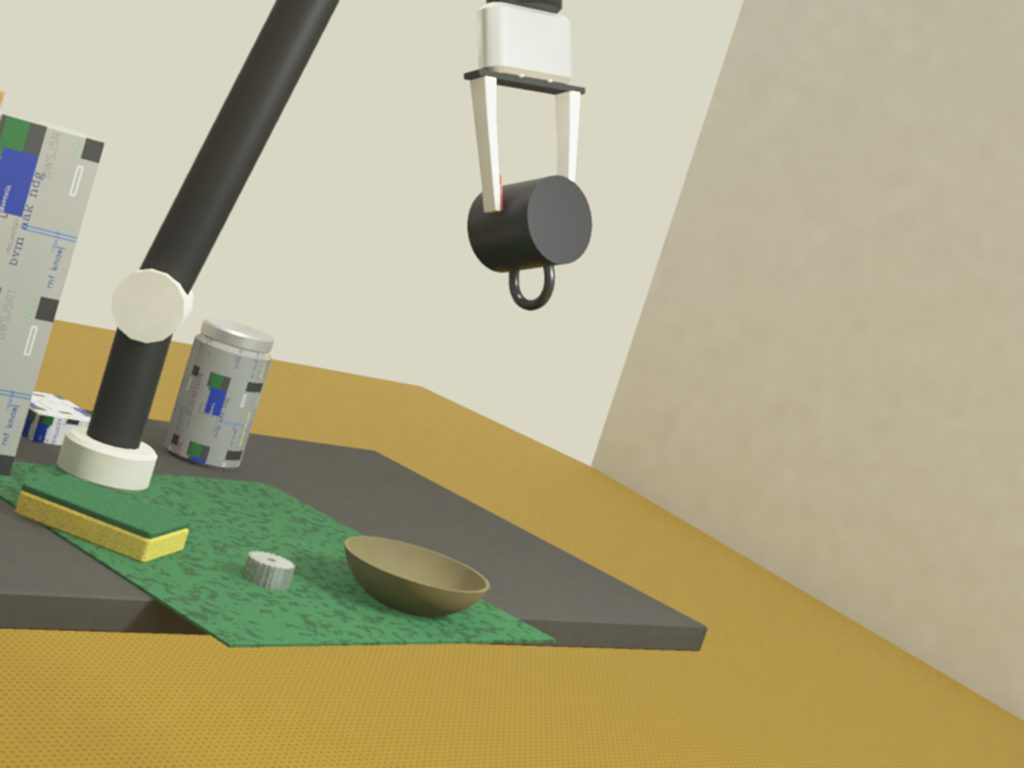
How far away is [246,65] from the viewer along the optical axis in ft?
4.77

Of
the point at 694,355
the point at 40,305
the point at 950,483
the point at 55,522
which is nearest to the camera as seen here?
the point at 55,522

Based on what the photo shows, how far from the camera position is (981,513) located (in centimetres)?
522.4

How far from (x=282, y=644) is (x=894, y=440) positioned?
4.63 meters

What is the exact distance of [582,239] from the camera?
4.893 feet

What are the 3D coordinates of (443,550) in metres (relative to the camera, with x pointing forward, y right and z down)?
(1.662, -0.067, 0.162)

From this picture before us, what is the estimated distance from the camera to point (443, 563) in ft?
4.80

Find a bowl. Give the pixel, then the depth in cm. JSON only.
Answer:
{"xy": [415, 569], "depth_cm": 146.2}

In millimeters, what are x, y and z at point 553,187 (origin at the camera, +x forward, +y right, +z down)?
(1471, 36, -169)

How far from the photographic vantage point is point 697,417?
654.5cm

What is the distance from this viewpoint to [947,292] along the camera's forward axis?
5547 millimetres

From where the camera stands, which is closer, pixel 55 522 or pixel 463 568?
pixel 55 522

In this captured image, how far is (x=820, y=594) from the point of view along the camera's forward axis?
5755 mm

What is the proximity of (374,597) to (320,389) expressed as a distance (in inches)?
215.85

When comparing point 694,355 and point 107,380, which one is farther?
point 694,355

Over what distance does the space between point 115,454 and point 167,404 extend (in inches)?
162.58

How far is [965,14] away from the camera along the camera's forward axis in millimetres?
5752

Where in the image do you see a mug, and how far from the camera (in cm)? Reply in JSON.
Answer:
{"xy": [531, 232], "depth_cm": 145.1}

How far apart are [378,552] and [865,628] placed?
431.0cm
